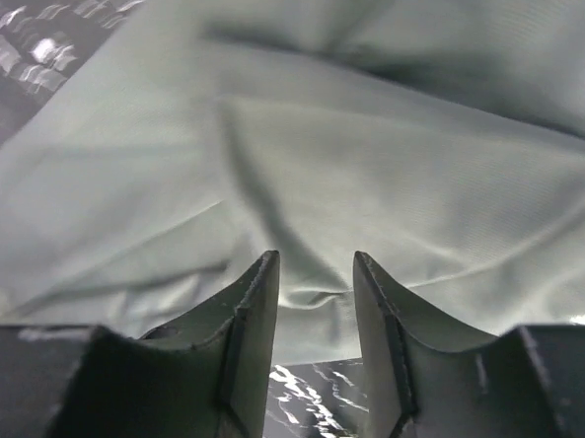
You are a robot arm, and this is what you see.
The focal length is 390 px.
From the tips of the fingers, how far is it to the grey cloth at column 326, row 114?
2.6 inches, roughly.
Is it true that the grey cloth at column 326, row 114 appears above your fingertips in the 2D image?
Yes.
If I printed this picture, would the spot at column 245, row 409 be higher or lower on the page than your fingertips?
In the picture, the spot at column 245, row 409 appears lower than the fingertips.
